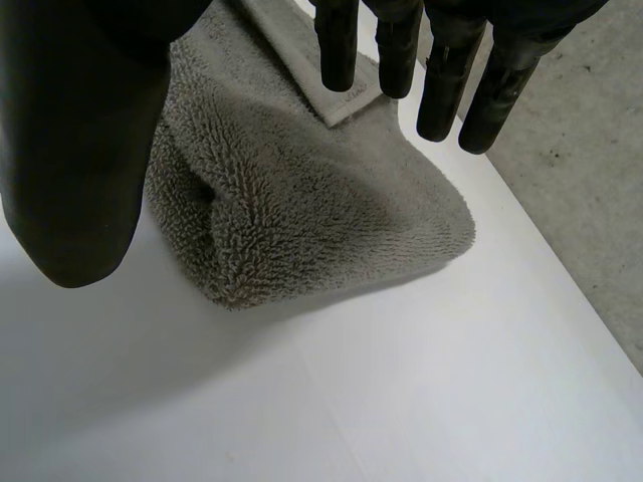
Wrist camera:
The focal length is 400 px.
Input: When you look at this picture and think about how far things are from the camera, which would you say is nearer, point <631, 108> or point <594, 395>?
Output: Going with point <594, 395>.
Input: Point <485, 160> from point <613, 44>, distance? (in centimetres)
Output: I'd say 20.5cm.
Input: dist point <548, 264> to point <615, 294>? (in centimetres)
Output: I get 11.2cm.
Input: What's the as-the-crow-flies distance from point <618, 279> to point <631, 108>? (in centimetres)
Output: Estimated: 22.7cm.
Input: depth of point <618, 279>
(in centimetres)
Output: Depth: 54.2cm.
